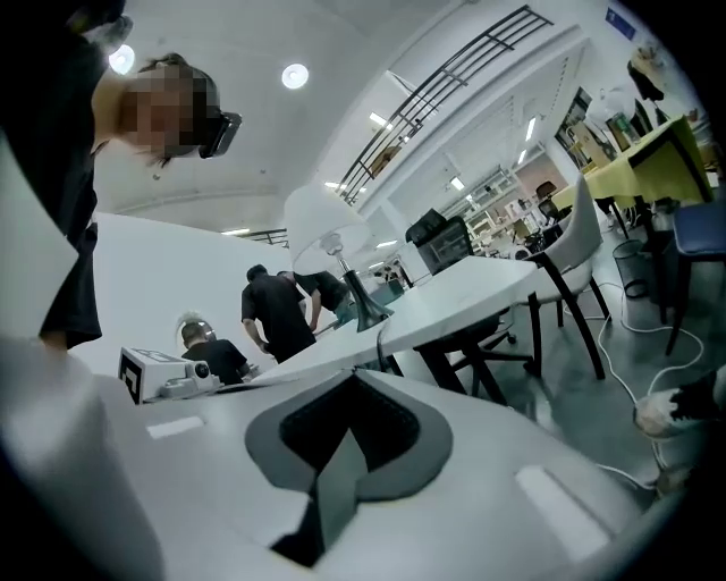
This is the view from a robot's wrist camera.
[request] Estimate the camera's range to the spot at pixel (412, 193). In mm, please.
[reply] 3377 mm
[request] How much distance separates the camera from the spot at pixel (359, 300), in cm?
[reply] 38.9 cm
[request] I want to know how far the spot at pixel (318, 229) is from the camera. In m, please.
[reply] 0.313 m
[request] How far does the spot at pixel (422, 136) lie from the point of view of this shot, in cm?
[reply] 225.5 cm
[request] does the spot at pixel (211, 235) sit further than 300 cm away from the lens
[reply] no
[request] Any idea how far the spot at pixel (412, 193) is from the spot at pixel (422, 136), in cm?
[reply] 123.1 cm
